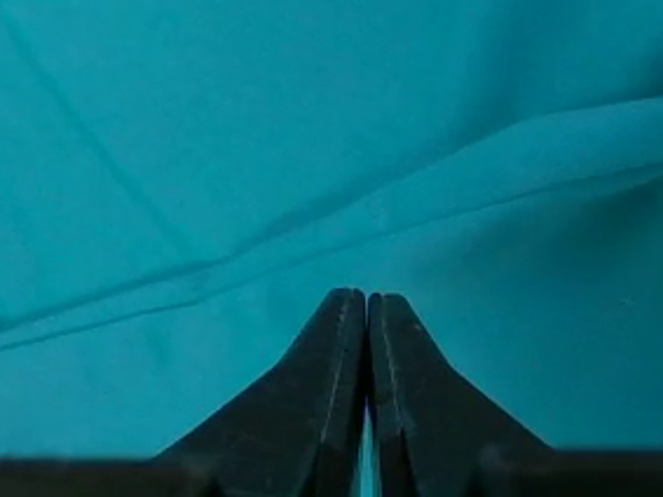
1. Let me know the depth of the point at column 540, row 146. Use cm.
19.7
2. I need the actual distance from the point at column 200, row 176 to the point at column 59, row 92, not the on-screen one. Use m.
0.044
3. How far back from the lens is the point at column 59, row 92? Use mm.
237
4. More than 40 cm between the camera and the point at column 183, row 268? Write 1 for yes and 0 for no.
0
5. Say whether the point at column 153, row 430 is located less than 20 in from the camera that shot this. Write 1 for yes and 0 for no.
1
